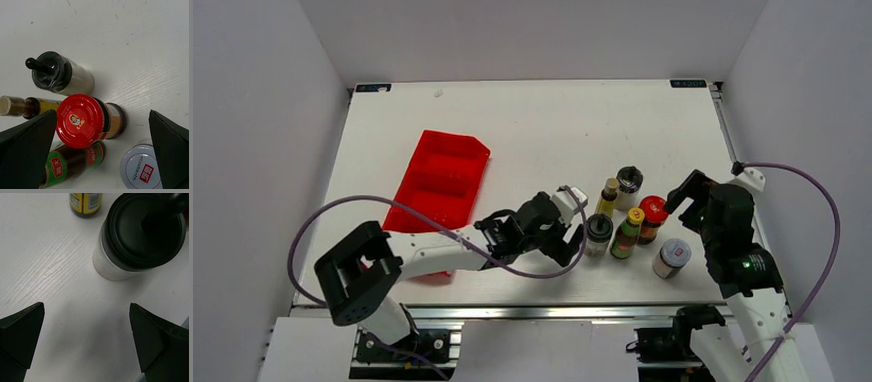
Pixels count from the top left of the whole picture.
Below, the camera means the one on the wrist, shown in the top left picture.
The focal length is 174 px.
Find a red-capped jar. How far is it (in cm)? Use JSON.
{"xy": [81, 119], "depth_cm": 20.8}
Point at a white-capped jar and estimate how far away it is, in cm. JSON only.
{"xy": [143, 170], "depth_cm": 21.3}
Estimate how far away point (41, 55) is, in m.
0.27
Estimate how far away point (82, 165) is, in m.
0.24
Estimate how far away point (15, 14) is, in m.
0.47
